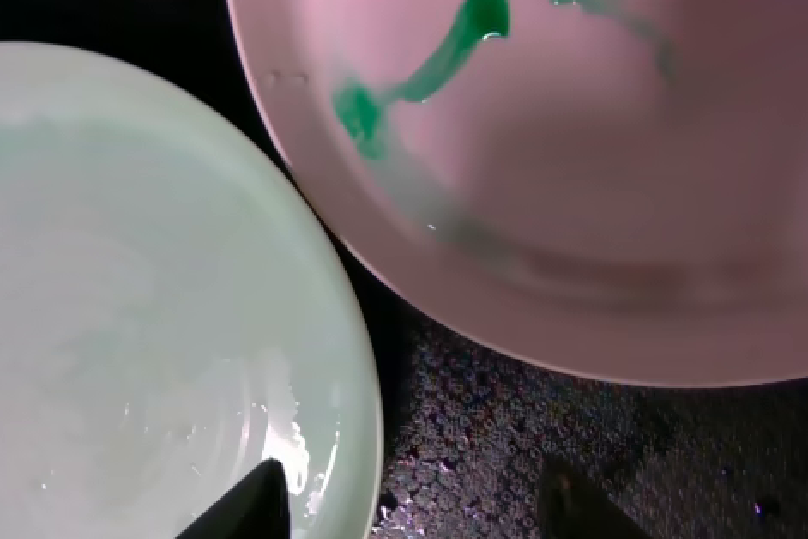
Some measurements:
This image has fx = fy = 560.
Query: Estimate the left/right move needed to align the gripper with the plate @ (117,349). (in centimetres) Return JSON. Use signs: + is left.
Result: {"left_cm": 8.7}
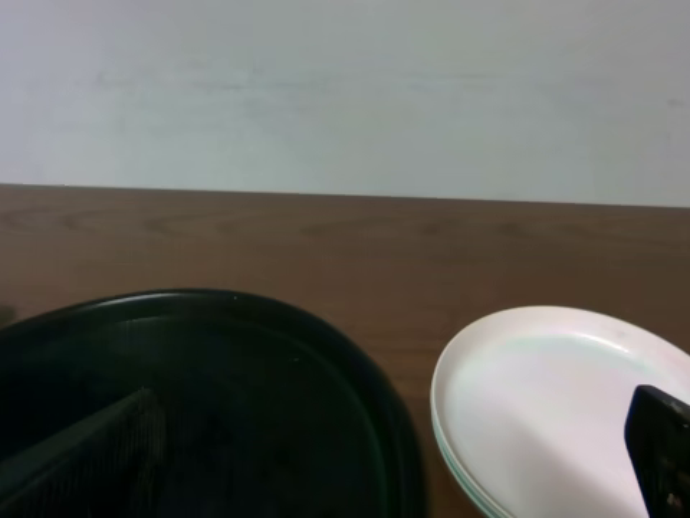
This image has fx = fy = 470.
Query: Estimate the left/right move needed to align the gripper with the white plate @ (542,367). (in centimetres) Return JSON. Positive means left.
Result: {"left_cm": -11.0}
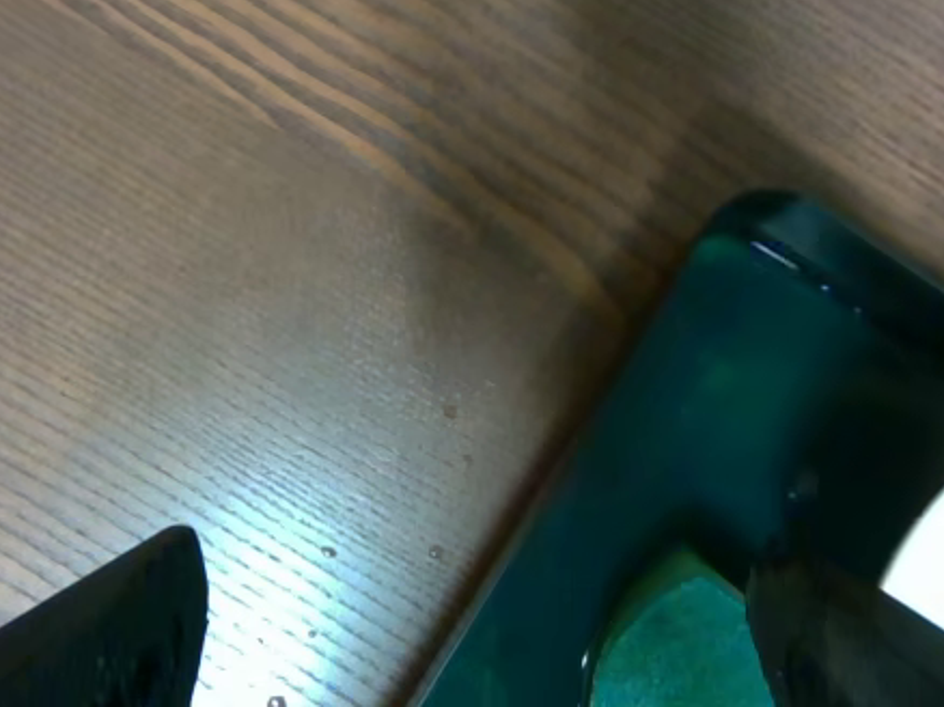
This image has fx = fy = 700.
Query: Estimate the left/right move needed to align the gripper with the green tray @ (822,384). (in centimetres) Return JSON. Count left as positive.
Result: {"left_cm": -12.4}
